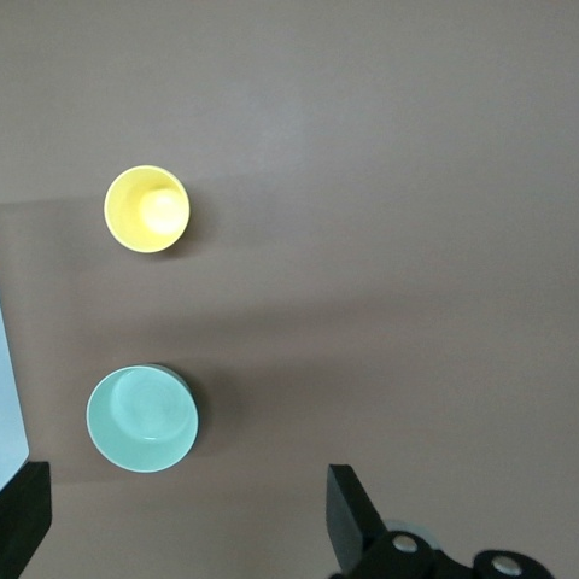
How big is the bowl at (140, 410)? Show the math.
Physical span ≈ 12.0 cm
Edge pixels: (87, 418), (197, 418)
Span in pixels = 197 − 87 = 110 px
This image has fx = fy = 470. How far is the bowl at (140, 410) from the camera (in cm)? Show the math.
Distance from the camera = focal length × physical span / span in pixels = 470 × 12.0 / 110 = 51.3 cm
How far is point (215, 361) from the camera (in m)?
0.521
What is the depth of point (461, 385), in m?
0.503
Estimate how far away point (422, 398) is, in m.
0.509
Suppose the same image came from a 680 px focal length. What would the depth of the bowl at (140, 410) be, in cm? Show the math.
Distance from the camera = focal length × physical span / span in pixels = 680 × 12.0 / 110 = 74.2 cm
